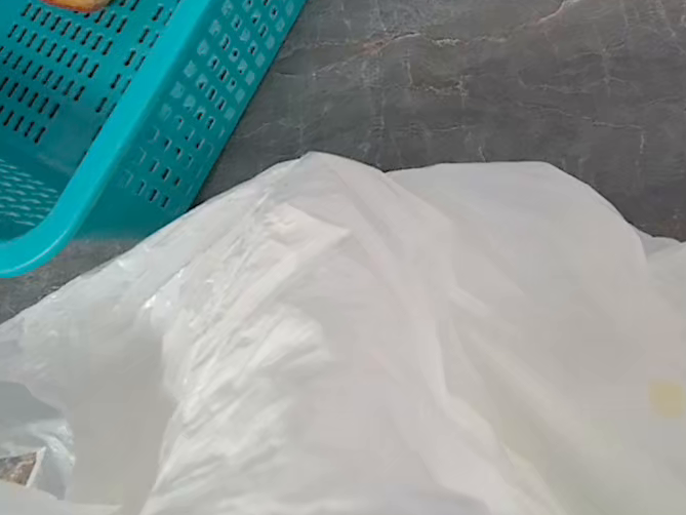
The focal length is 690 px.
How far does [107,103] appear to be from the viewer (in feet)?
1.40

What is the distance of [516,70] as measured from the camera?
344mm

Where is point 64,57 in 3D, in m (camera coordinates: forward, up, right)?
(0.447, 0.116, -0.164)

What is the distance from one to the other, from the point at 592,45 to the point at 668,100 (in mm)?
47

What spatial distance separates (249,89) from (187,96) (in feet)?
0.18

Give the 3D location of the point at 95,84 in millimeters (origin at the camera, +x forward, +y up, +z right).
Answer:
(435, 99, -142)

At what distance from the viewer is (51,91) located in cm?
44.4

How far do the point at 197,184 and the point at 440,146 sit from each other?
129mm

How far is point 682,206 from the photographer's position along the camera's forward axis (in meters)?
0.30

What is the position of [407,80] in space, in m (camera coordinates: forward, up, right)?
(0.365, 0.090, 0.037)

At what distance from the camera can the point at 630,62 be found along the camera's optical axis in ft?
1.06

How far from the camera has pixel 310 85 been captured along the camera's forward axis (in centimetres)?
38.6

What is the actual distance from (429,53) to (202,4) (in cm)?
13.0

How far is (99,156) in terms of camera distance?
0.928 feet

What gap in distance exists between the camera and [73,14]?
454mm

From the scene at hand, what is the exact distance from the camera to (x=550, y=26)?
34.2cm
